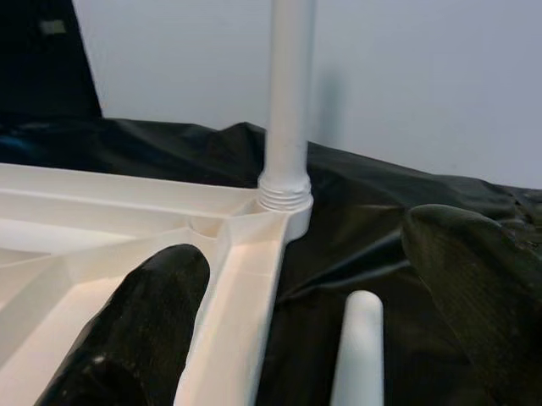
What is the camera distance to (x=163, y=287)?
0.073 meters

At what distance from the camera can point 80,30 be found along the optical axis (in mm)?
585

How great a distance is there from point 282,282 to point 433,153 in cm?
34.2

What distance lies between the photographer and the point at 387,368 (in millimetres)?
231

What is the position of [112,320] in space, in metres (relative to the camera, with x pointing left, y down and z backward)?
(0.029, 0.022, -0.061)

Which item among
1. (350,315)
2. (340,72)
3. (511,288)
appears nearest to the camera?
(511,288)

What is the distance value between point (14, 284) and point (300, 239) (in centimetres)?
23.0

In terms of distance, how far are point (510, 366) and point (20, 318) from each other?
281mm

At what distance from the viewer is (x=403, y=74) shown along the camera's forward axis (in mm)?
474

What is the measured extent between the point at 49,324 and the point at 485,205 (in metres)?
0.427

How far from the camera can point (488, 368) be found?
6.7cm

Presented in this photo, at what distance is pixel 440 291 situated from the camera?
0.083 metres

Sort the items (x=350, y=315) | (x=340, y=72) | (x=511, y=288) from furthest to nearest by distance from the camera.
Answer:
(x=340, y=72) > (x=350, y=315) > (x=511, y=288)

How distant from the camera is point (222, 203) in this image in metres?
0.320

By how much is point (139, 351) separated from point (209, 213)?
0.815 feet

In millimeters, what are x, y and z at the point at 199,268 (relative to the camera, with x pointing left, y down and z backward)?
(20, 19, -96)

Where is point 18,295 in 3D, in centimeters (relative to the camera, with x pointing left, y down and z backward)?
(18.1, 6.9, -24.3)

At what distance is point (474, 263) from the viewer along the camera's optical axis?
0.069 metres

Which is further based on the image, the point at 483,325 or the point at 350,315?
the point at 350,315

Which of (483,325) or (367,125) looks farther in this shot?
(367,125)

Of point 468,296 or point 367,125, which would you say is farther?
point 367,125

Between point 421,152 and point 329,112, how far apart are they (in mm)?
150

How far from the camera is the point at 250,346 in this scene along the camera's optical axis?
23.0 cm
